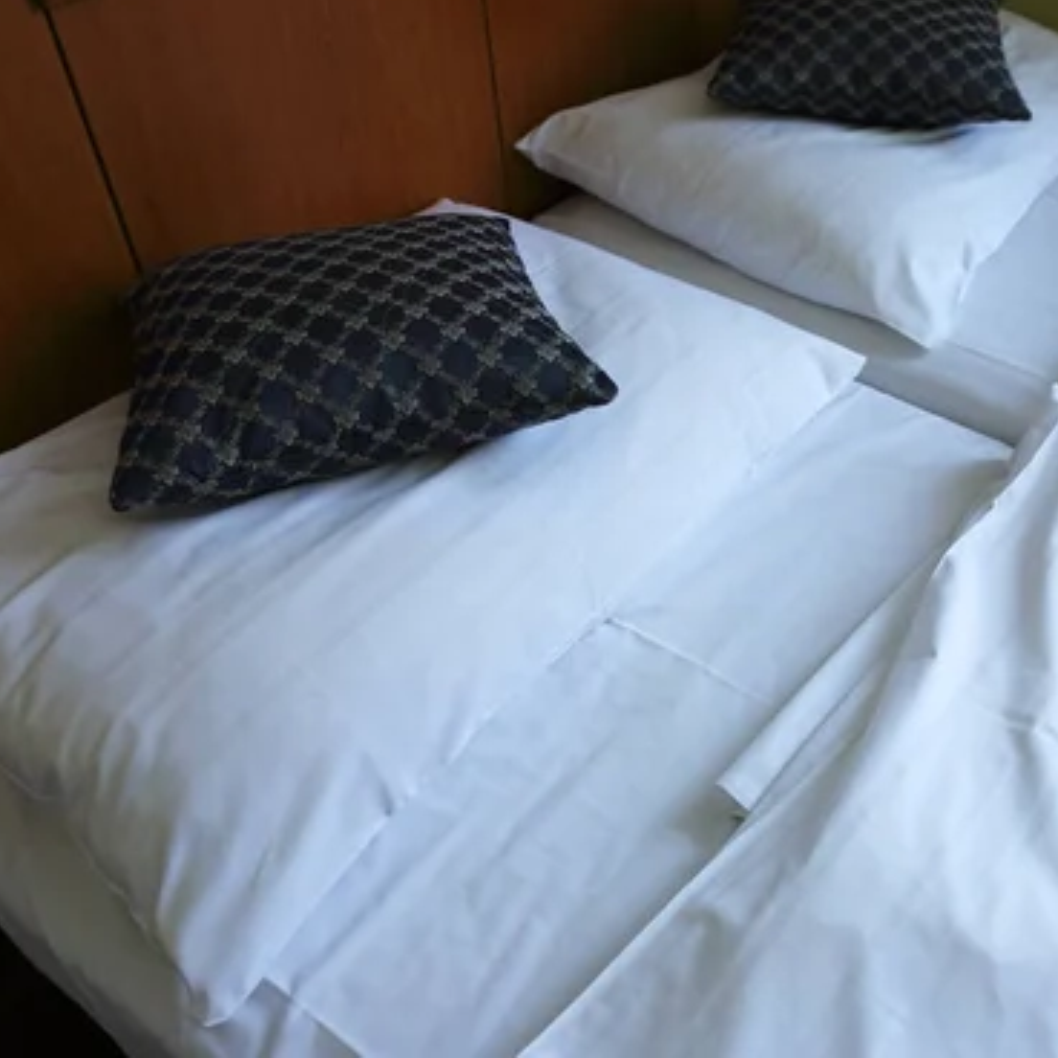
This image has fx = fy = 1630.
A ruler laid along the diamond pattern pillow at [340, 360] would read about 0.38 metres.
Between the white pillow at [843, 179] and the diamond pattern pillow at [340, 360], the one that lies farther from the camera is the white pillow.
